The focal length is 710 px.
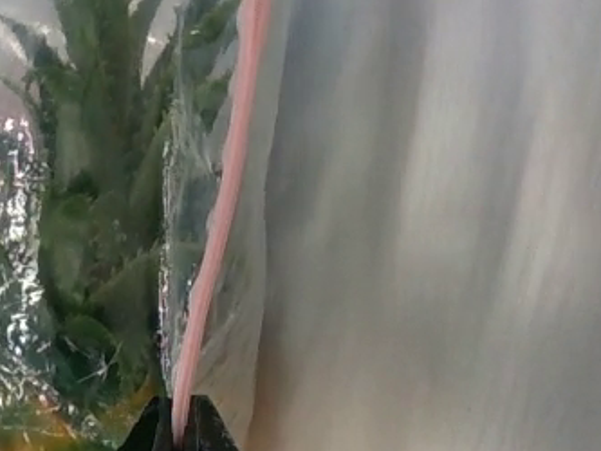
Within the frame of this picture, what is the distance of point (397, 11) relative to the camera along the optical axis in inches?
6.62

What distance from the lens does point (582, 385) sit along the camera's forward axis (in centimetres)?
14.0

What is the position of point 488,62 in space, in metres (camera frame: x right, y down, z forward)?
(0.036, -0.032, 0.152)

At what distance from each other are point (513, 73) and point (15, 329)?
12.6 centimetres

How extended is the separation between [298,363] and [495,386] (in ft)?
0.214

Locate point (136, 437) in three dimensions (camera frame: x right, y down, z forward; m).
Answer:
(-0.027, 0.034, 0.110)

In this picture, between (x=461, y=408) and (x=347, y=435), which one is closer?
(x=461, y=408)

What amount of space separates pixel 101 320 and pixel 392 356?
7.2 centimetres

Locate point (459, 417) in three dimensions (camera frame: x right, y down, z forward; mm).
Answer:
(36, 43, 162)

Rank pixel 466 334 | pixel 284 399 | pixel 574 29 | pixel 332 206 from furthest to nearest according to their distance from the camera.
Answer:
pixel 284 399 → pixel 332 206 → pixel 466 334 → pixel 574 29

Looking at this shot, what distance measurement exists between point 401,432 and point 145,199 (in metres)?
0.086

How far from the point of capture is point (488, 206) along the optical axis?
153 mm

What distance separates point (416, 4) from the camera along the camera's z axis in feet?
0.538

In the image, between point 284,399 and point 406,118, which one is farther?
point 284,399

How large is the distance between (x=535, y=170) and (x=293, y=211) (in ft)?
0.239

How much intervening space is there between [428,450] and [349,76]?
0.302ft

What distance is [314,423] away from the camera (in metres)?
0.200

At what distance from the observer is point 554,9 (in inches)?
5.54

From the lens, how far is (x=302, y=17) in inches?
7.56

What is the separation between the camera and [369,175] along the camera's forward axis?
0.585 feet

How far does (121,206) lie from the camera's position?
172mm

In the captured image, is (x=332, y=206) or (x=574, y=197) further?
(x=332, y=206)

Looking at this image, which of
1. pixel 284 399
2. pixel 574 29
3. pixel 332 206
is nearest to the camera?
pixel 574 29
